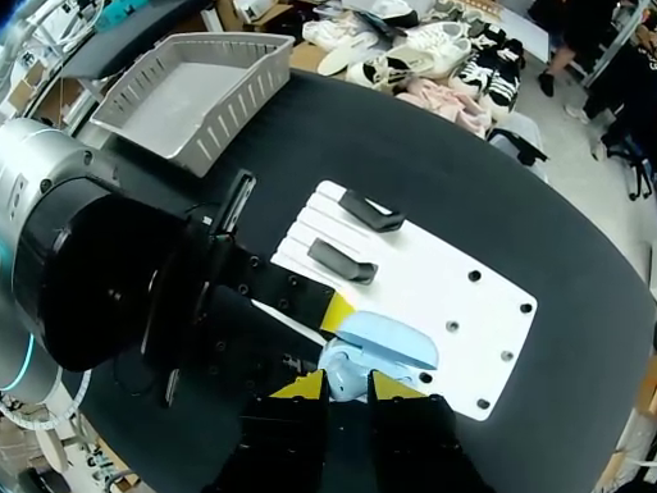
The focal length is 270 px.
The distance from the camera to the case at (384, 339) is 0.101 metres.
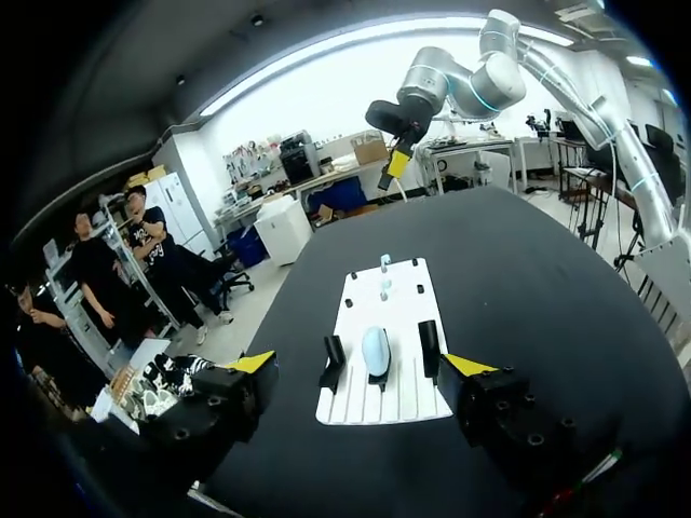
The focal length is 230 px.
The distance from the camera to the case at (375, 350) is 0.228 metres.
